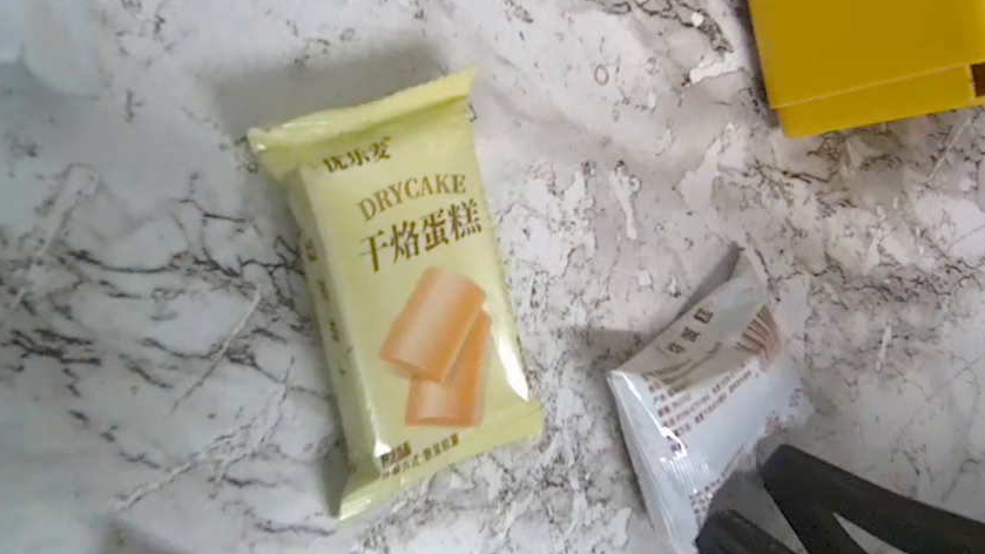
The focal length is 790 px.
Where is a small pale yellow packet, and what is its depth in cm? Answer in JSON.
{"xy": [378, 171], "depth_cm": 15.9}
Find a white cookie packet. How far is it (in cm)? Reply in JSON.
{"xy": [707, 391], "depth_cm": 20.8}
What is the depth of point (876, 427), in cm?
28.9
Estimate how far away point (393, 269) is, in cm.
15.9
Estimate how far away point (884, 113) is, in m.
0.224
